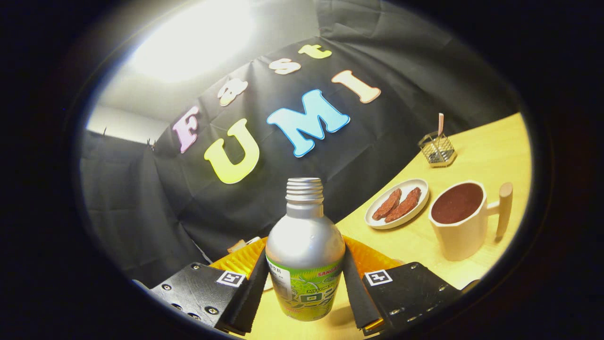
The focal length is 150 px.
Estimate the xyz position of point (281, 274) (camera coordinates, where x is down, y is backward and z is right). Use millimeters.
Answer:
(84, -92, -19)

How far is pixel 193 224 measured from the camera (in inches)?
25.62

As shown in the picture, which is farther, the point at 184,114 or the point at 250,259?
the point at 184,114

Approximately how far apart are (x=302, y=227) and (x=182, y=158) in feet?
3.185

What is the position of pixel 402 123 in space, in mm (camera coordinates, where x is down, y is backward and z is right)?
(-305, -631, 482)

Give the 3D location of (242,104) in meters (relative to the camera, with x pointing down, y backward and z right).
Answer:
(-0.446, -0.705, -0.350)

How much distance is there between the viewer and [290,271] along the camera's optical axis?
87 millimetres

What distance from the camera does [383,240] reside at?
24.8cm

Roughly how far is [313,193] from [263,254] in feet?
0.227

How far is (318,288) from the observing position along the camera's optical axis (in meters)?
0.089

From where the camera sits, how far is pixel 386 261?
0.084 m

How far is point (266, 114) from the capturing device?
681mm

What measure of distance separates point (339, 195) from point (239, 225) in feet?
1.581

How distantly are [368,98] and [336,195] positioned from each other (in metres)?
0.579

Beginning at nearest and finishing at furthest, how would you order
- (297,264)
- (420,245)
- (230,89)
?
(297,264)
(420,245)
(230,89)

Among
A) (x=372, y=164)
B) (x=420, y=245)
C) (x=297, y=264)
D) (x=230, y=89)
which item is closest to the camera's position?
(x=297, y=264)

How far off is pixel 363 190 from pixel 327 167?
18.5cm

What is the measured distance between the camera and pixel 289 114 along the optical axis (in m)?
0.669

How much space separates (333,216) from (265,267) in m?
0.545

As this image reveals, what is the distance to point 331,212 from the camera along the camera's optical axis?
61.7 centimetres

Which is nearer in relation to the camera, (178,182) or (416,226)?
(416,226)

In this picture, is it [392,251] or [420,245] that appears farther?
[392,251]

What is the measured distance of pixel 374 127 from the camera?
2.094ft
